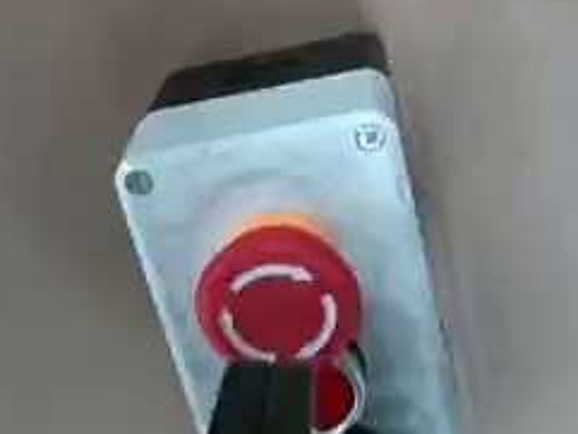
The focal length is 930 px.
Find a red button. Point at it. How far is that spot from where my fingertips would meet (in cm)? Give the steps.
Where the fingertips would meet: at (273, 413), depth ~ 15.6 cm
Red button: at (279, 296), depth ~ 21.4 cm
Ahead = object depth - fingertip depth = 21.4 - 15.6 = 5.8 cm
Right of the fingertips ~ -0.2 cm
Down from the fingertips ~ -0.8 cm
Total distance = sqrt(ahead**2 + right**2 + down**2) = sqrt(5.8**2 + (-0.2)**2 + (-0.8)**2) = 5.9 cm
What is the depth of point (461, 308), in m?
0.311
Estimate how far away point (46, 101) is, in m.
0.286
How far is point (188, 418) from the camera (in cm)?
33.1
